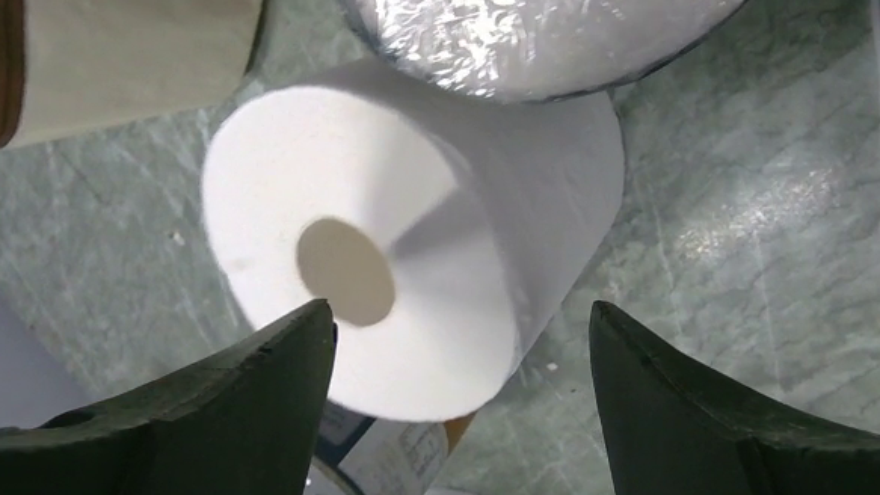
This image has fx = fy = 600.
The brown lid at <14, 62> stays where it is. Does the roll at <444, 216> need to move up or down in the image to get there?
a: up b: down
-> a
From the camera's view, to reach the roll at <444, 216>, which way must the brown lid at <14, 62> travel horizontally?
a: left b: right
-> b
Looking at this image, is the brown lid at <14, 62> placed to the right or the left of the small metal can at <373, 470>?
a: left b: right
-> a
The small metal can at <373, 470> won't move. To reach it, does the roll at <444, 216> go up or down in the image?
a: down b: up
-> a
